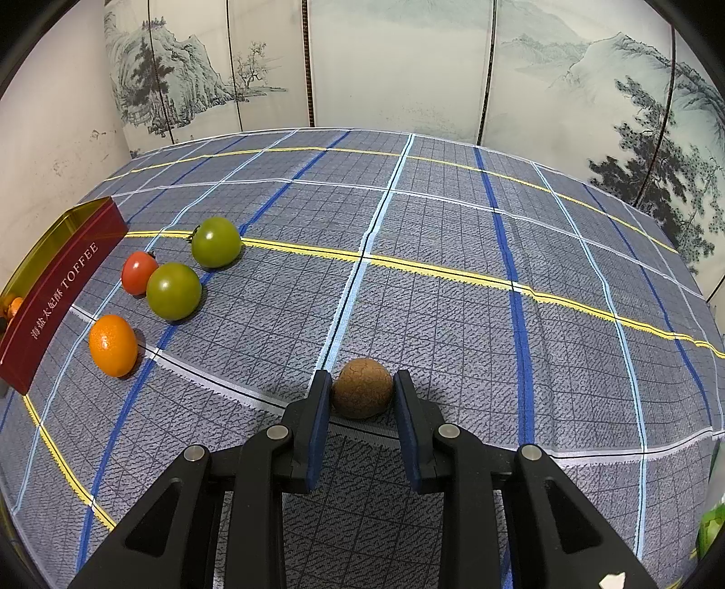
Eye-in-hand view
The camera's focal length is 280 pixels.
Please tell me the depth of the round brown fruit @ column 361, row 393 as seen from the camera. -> Approximately 4.2 inches.
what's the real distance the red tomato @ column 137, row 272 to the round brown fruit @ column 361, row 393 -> Close to 7.0 inches.
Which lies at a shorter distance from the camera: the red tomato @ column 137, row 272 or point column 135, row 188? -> The red tomato @ column 137, row 272.
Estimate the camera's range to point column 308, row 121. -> 28.2 inches or so.
